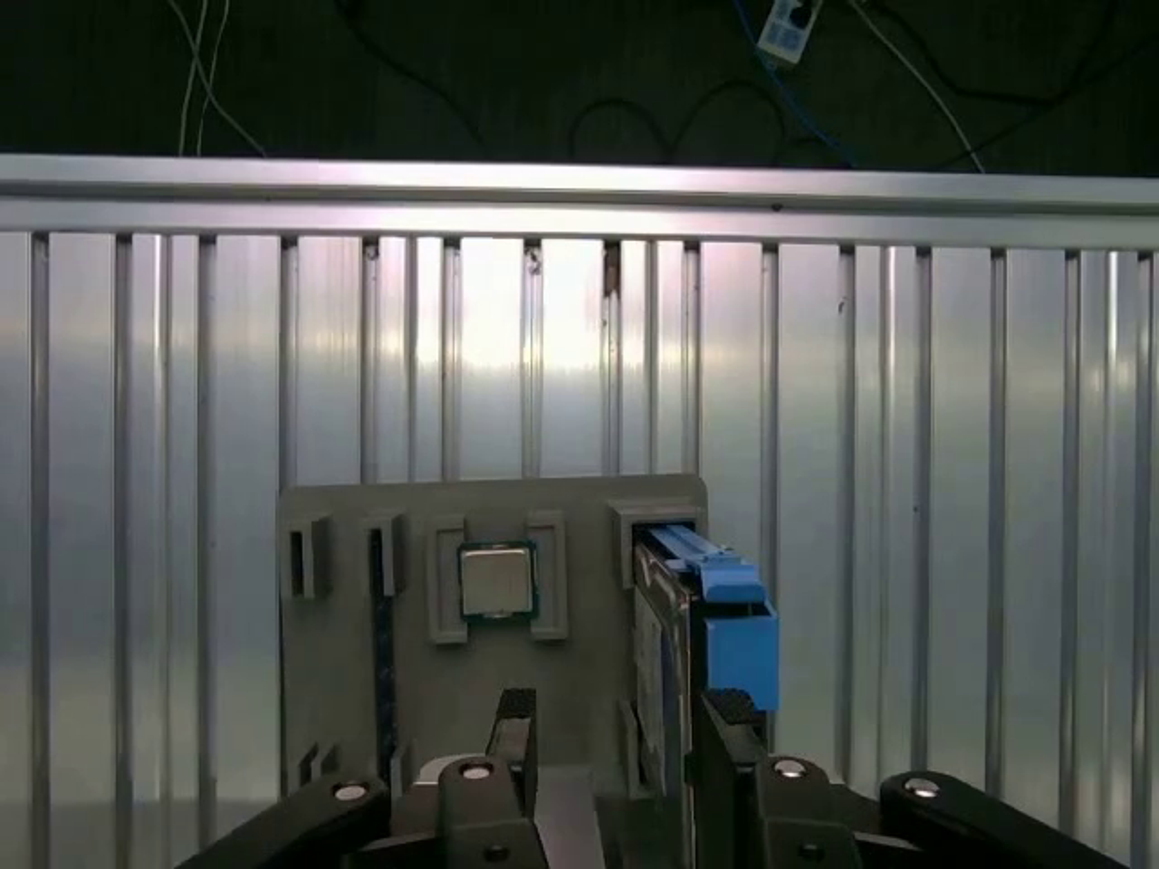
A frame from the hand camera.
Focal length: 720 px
- In a horizontally flipped copy of this photo, which side would the small square processor chip seen at <493, 583> be on compared with the disk, left or right?
= right
- Would denying that the small square processor chip seen at <493, 583> is to the left of the disk be a mistake?
= yes
- Comparing closeness to the camera, which of these claims is a mistake: the disk is nearer or the small square processor chip seen at <493, 583> is nearer?
= the small square processor chip is nearer
